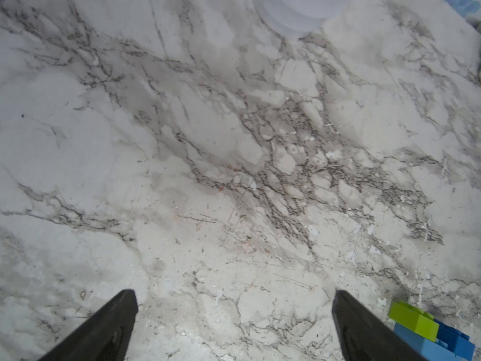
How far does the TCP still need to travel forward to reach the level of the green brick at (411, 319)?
Roughly 7.3 cm.
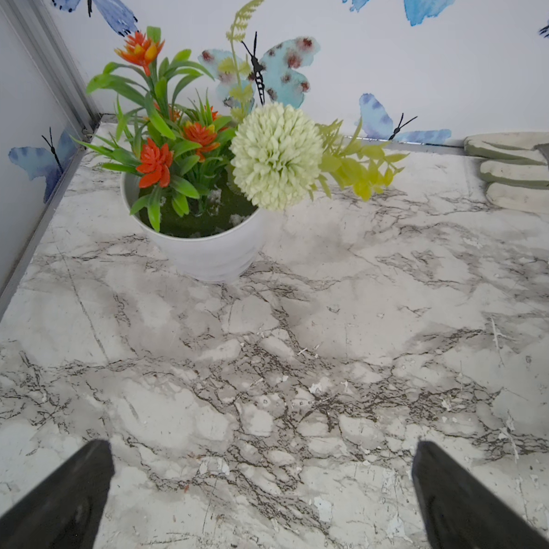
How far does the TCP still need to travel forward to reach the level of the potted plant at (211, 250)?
Roughly 16.7 cm.
